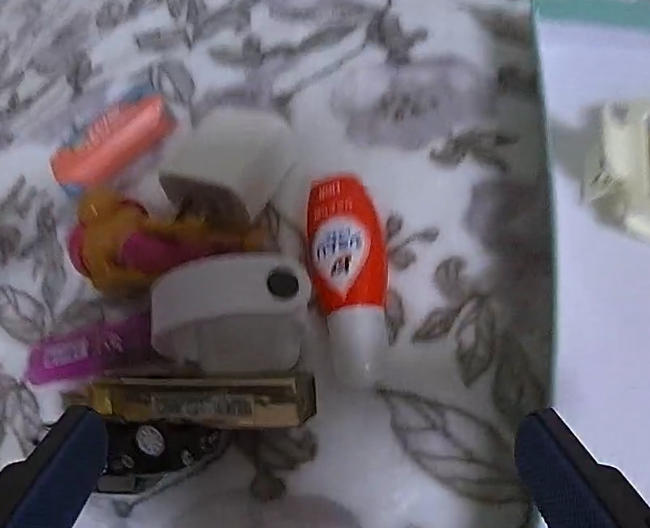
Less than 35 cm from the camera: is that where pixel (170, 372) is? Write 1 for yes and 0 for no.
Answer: 1
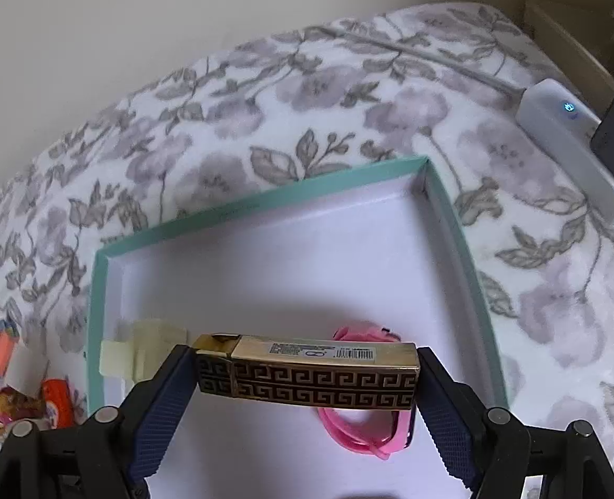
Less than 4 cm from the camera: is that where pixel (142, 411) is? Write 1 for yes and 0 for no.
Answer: 0
